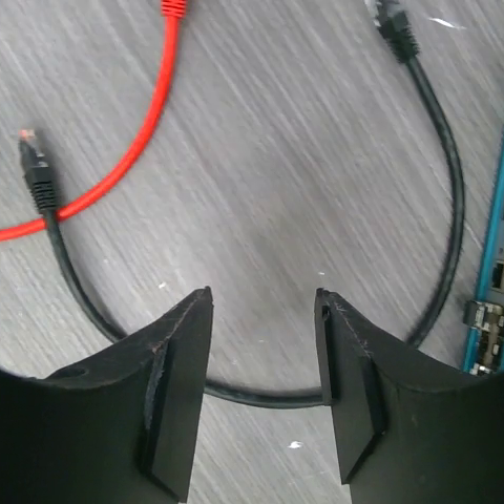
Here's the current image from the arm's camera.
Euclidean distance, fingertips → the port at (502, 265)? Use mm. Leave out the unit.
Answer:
128
